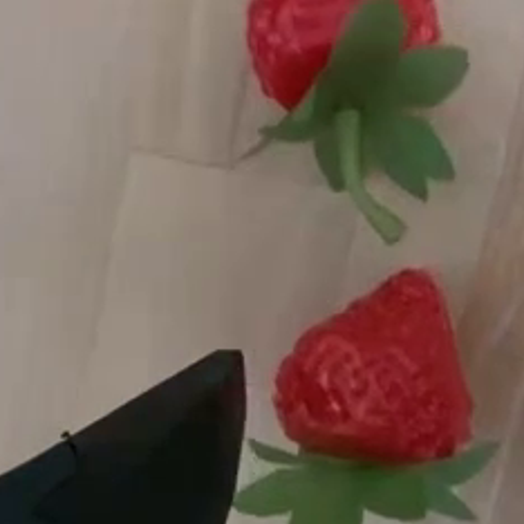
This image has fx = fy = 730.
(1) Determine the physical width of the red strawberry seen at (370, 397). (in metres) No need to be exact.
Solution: 0.03 metres
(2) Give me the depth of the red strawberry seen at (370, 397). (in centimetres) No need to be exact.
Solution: 11 centimetres
